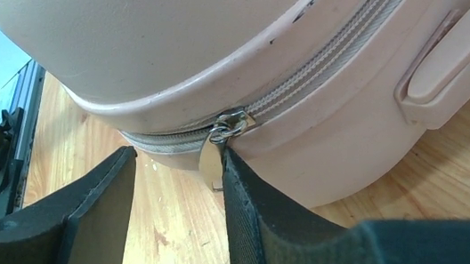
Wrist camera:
From the viewpoint of this photo, the grey zipper is 144 mm away.
The sideways correction needed to align the end effector with the grey zipper is 3 mm right.
